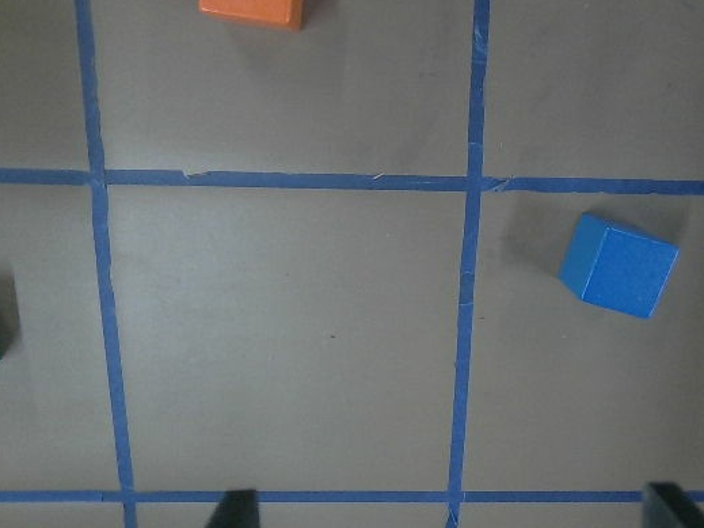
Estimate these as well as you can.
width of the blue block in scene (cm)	6.5
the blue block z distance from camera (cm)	38.4
